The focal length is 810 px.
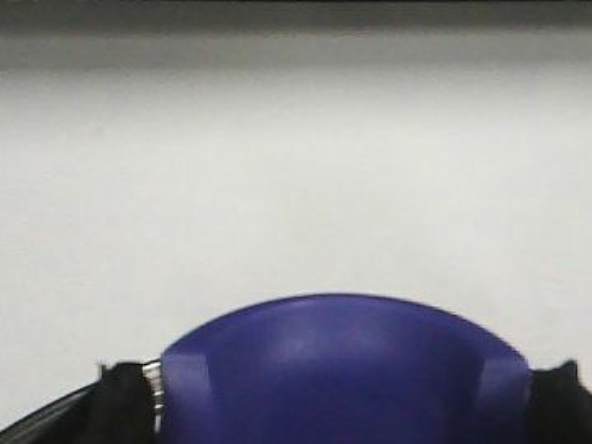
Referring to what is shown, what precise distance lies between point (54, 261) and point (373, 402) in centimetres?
31.3

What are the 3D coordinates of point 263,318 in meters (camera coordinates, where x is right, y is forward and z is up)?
(-0.005, 0.131, -0.015)

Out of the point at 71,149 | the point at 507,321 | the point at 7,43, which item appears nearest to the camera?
the point at 7,43

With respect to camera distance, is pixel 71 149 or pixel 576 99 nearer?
pixel 71 149

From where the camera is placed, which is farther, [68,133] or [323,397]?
[68,133]

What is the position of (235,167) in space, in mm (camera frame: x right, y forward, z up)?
(-31, 410, 27)

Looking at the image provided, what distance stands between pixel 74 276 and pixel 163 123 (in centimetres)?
9.1

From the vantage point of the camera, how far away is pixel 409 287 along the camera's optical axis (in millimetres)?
462

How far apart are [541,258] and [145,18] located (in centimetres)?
26.4

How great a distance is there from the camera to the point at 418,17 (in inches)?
15.70

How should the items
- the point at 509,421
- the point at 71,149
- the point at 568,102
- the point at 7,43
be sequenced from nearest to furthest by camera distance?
the point at 509,421 < the point at 7,43 < the point at 71,149 < the point at 568,102

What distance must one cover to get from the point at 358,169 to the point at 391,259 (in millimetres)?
60

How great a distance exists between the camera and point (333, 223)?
435 mm

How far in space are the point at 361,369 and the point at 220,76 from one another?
10.99 inches

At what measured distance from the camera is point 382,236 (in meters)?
0.445

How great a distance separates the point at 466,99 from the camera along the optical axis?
42.2cm

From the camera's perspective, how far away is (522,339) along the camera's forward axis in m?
0.496

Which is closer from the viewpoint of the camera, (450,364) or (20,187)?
(450,364)

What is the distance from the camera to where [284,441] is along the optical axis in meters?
0.120

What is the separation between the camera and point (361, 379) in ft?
0.424

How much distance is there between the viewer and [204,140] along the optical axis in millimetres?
400

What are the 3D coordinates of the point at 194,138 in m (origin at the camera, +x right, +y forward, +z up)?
(-0.050, 0.399, 0.041)

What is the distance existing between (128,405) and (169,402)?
13 mm
